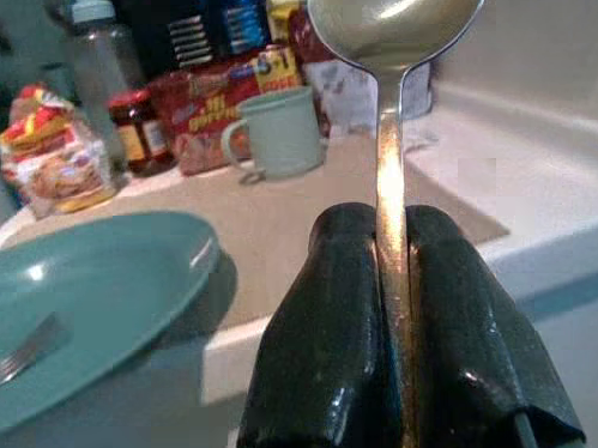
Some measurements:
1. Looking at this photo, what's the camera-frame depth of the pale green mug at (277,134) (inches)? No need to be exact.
19 inches
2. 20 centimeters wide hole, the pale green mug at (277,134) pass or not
yes
